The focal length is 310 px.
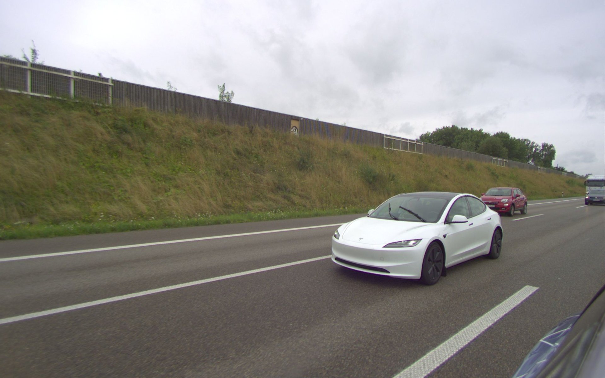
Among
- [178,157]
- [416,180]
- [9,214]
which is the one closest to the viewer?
[9,214]

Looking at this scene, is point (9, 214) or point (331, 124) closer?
point (9, 214)

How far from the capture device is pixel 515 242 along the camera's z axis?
8.48 meters

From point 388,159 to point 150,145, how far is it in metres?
26.1

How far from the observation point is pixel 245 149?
23.6 meters

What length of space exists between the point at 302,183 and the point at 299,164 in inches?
112

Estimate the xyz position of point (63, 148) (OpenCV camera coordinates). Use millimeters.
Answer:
(-11578, -1733, 15421)

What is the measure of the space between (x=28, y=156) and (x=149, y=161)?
515 centimetres

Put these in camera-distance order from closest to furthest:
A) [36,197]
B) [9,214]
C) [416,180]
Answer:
[9,214] < [36,197] < [416,180]

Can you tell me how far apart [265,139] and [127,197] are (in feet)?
44.2

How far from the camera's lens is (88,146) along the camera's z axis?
53.5ft

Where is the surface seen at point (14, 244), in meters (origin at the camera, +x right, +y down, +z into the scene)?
(-7.03, 1.40, 7.74)

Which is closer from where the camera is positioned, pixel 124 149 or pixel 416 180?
pixel 124 149

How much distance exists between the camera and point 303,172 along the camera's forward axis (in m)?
24.0

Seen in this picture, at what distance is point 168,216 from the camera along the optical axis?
14.4 metres

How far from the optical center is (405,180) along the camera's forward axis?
3232 cm

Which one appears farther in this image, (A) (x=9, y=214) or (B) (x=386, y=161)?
(B) (x=386, y=161)

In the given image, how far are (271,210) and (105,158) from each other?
9199 mm

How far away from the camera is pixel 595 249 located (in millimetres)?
7648

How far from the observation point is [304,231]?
1022cm

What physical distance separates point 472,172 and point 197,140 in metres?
45.2

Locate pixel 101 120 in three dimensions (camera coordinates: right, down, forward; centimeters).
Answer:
(-1182, -376, 1877)

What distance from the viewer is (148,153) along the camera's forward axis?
1776cm
